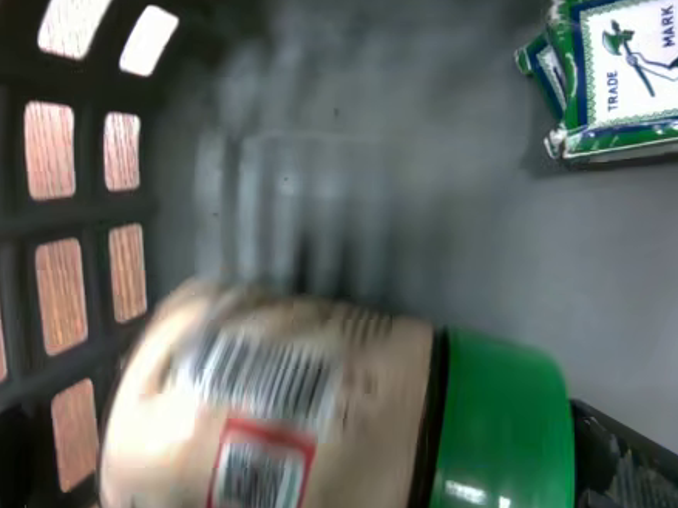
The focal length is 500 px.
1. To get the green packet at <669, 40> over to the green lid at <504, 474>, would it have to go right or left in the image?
left
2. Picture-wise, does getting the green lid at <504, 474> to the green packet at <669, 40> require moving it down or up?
up
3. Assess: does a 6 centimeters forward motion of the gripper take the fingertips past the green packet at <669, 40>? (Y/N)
Y
